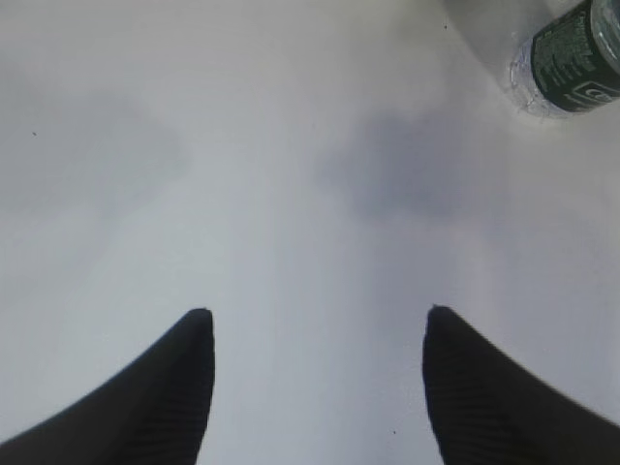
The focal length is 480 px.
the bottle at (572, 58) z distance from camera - 9.9 inches.
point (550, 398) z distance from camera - 3.1 inches.
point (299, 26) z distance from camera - 11.7 inches.
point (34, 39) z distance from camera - 11.0 inches.
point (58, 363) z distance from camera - 10.8 inches.
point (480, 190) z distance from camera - 12.1 inches.
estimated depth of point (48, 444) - 2.6 inches.
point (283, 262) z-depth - 11.5 inches.
